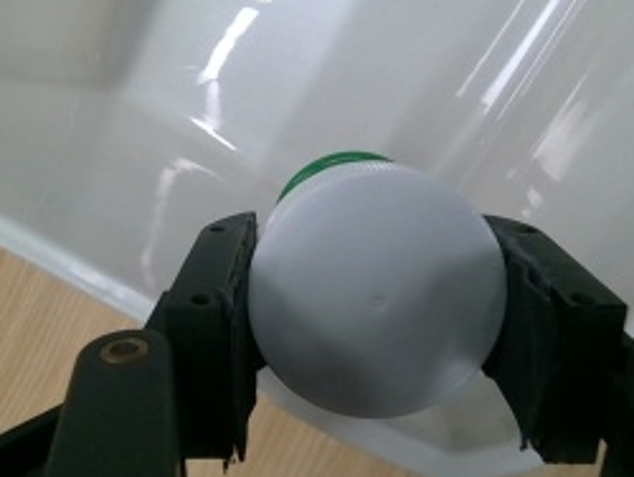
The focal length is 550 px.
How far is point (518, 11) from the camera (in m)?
0.197
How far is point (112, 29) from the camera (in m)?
0.210
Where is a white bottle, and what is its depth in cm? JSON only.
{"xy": [376, 277], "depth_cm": 8.8}
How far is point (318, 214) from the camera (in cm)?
8.7
